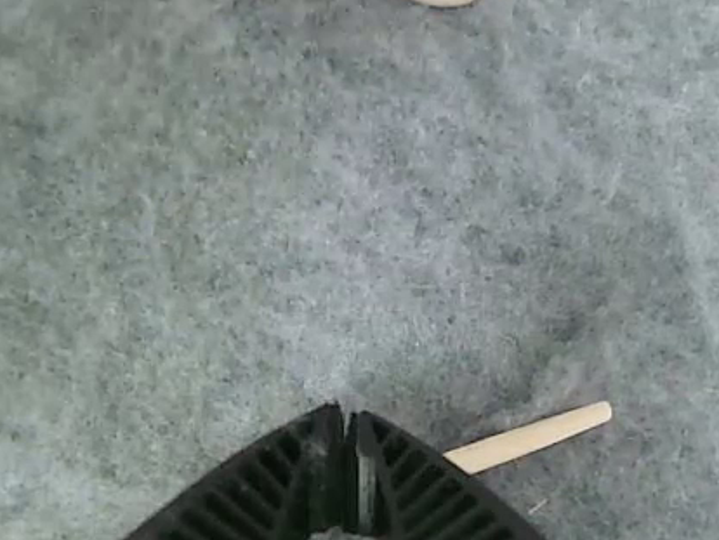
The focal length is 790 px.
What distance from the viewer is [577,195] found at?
0.18 meters

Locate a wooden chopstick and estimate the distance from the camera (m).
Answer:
(535, 438), 0.161 m

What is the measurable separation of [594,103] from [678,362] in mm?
63

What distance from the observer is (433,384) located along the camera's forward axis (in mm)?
161

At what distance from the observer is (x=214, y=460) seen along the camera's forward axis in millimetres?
149

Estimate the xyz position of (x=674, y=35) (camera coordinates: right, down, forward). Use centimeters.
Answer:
(7.8, -5.8, 19.6)

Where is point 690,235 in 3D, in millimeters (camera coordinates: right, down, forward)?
(77, -8, 183)

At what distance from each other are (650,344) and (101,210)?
0.12 metres

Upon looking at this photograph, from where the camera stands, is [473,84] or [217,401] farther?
[473,84]

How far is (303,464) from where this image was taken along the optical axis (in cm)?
11.8

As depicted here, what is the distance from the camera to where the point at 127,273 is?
154 millimetres

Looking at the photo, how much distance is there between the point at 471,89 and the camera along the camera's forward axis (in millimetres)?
181

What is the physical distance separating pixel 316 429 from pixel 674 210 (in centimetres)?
10.7

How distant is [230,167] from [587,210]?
80 millimetres

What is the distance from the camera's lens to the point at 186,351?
0.15m

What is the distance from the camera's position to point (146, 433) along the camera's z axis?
14.7cm
